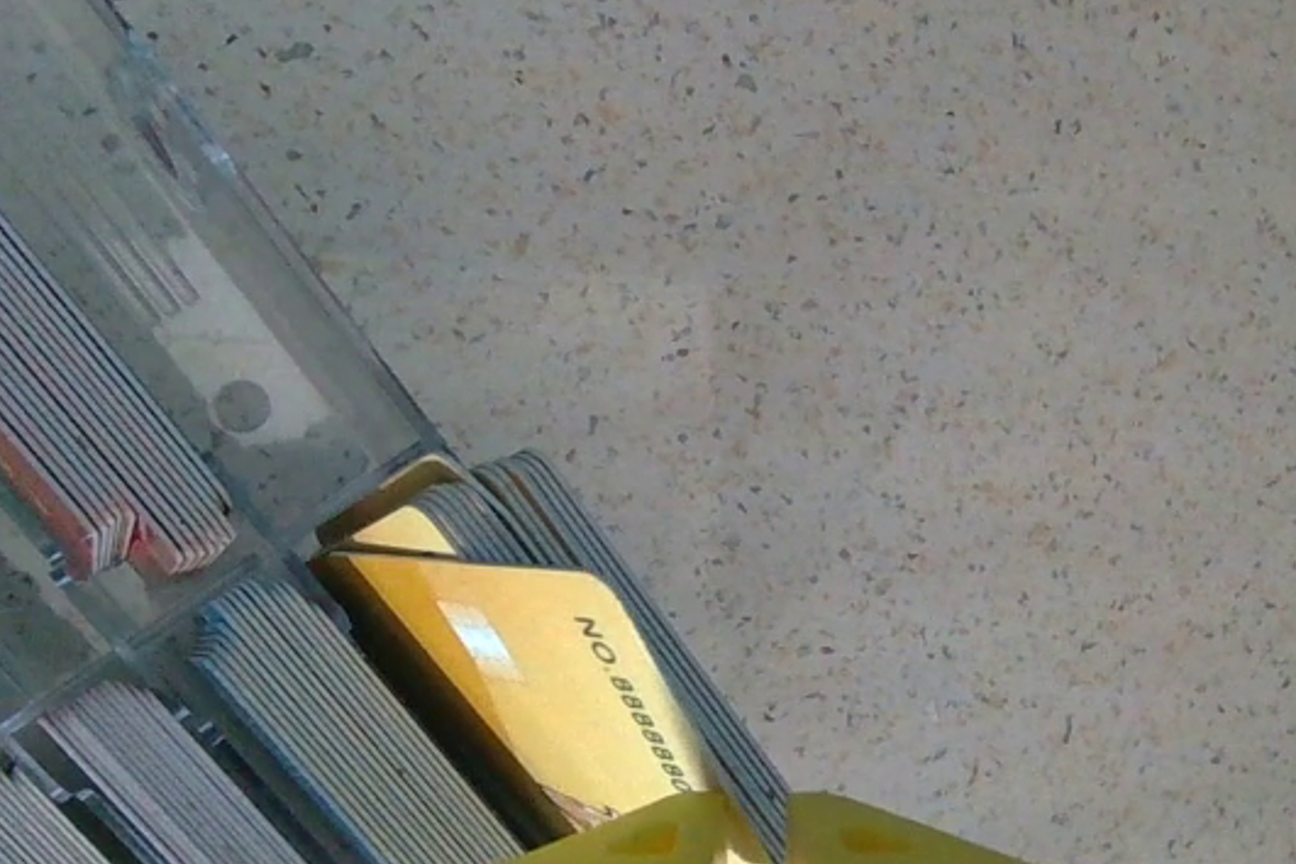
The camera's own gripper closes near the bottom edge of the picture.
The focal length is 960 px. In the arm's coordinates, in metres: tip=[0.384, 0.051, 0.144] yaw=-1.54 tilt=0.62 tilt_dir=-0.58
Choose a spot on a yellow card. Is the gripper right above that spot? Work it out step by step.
Yellow card: pixel (533, 669)
Spot straight below the gripper: (757, 838)
Offset right in the image ≈ -0.020 m
Offset up in the image ≈ 0.016 m
Image right, in the arm's axes = (cos(yaw), sin(yaw)) = (cos(-1.54), sin(-1.54)) = (0.031, -1.000)
Image up, in the arm's axes = (-sin(yaw), cos(yaw)) = (1.000, 0.031)
Move = offset right · image right + offset up · image up = -0.020 · (0.031, -1.000) + 0.016 · (1.000, 0.031) = (0.015, 0.020) m
New position = tip + move = (0.384, 0.051) + (0.015, 0.020) = (0.399, 0.071) m
Length of the move = √(0.015² + 0.020²) = 0.025 m
Lined up (within 0.02 m)? 0.025 ≥ 0.02, so no
